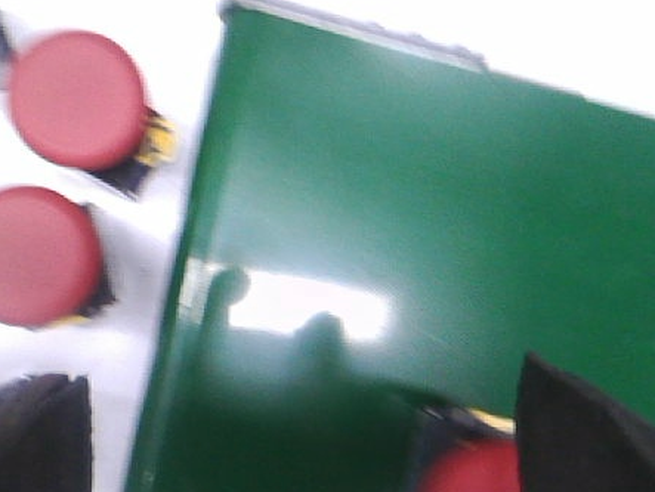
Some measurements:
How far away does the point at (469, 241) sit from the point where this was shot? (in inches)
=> 8.7 inches
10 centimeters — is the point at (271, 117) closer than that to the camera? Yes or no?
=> No
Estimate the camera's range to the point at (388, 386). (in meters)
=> 0.214 meters
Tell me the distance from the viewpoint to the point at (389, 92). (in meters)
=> 0.218 meters
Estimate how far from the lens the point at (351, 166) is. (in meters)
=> 0.216 meters
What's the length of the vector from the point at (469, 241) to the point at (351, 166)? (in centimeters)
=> 4.3 centimeters
